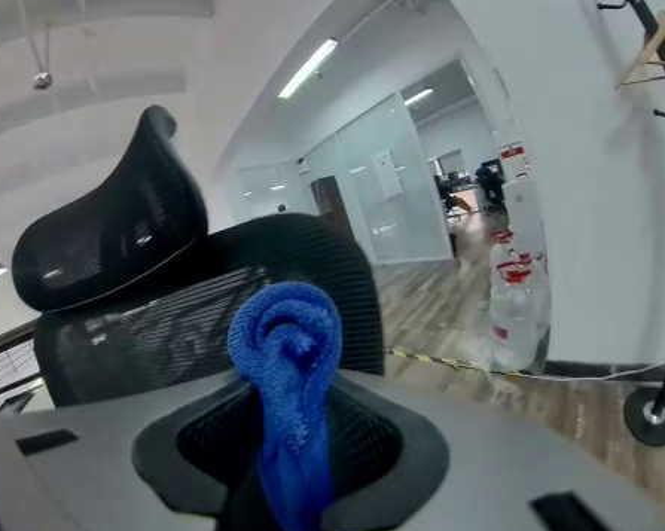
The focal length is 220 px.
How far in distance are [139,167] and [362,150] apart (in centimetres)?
361.4

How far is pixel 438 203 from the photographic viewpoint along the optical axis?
9.424 feet

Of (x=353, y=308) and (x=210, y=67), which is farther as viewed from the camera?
(x=210, y=67)

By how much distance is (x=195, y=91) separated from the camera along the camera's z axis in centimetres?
223.0

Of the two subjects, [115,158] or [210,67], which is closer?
[210,67]

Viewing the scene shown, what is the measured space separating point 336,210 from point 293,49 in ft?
3.849

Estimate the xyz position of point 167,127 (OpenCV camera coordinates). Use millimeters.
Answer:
(-126, -111, 130)

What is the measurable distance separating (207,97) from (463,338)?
3521 millimetres

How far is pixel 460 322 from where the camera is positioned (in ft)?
5.322

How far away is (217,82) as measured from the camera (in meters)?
1.810

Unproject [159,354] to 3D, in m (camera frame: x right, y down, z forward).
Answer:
(-0.174, 0.095, 0.182)

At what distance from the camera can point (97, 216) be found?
17.5 cm

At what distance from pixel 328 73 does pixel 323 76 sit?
0.259 feet

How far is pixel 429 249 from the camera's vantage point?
10.495ft

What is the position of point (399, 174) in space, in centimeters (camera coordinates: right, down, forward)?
(97.2, -127.1, 306.7)

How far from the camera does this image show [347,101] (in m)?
2.877

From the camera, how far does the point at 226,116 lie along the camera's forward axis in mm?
1933

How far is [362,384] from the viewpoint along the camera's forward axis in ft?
0.281

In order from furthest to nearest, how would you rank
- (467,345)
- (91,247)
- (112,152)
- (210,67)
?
(112,152)
(210,67)
(467,345)
(91,247)

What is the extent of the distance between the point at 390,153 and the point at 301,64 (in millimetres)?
1985

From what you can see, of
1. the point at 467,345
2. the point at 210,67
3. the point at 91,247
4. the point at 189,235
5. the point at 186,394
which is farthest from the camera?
the point at 210,67

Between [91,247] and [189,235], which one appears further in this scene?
[91,247]

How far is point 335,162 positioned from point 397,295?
248.7cm
